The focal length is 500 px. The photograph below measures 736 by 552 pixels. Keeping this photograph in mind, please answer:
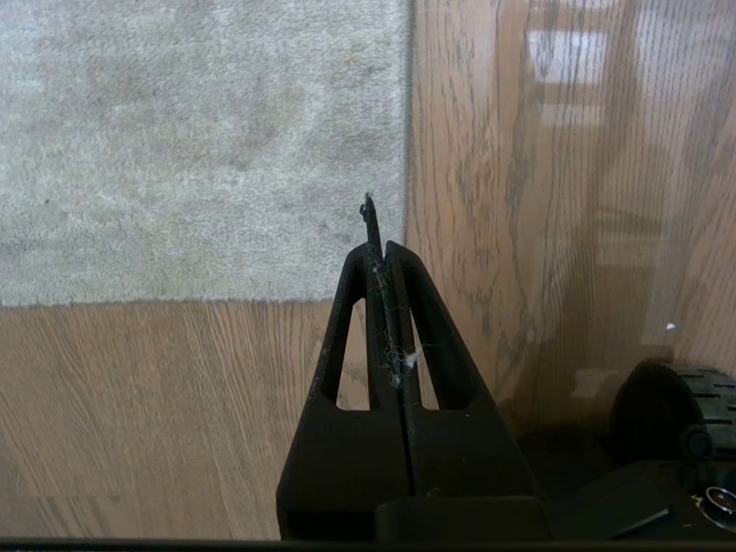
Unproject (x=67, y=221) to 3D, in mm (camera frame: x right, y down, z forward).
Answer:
(-292, -53, 465)

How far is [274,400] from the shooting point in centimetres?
56.8

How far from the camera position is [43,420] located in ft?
1.909

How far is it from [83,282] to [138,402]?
16.3cm

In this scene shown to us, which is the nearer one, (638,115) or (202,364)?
(638,115)

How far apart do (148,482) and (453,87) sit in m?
0.589

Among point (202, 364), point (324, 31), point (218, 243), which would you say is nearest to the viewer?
point (324, 31)

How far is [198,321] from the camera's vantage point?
522 millimetres

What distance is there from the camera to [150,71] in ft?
1.348

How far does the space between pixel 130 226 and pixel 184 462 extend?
12.38 inches

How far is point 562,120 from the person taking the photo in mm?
449

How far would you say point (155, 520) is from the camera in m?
0.649

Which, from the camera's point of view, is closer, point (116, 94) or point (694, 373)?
point (116, 94)

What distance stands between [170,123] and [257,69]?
9.2 centimetres

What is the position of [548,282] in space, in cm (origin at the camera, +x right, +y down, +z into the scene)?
(18.2, 0.7, 51.4)

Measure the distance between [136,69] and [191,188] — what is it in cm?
10.8

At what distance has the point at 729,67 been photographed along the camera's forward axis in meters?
0.435

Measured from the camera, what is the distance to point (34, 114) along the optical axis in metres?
0.424

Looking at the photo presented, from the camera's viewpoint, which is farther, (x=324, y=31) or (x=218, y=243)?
(x=218, y=243)

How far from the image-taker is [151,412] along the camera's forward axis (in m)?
0.574

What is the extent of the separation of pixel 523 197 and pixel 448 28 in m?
0.164

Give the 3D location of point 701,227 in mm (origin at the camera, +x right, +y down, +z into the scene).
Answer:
(319, -47, 493)

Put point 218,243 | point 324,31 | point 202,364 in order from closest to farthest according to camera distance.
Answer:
point 324,31
point 218,243
point 202,364
